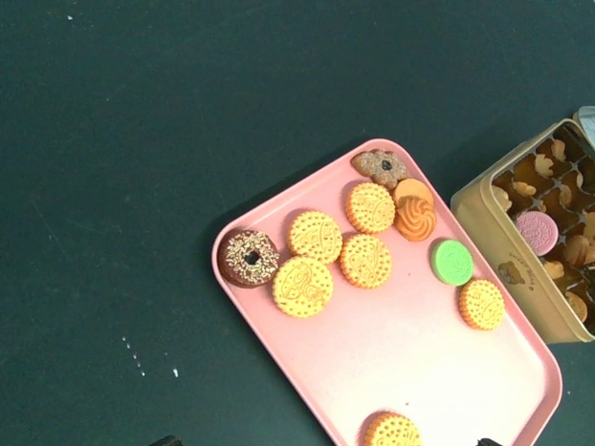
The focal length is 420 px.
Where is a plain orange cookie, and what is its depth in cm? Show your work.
Position in the image: (481, 296)
Edges: (482, 280), (482, 329)
Span in the image = 329 - 280 = 49 px
True span ≈ 4.6 cm
Distance from the camera = focal length · true span / span in the image = 420 · 4.6 / 49 = 39.4 cm
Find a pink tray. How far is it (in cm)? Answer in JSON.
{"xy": [388, 353], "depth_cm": 34.6}
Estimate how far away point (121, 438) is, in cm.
26.0
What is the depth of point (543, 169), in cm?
44.3
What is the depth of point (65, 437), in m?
0.25
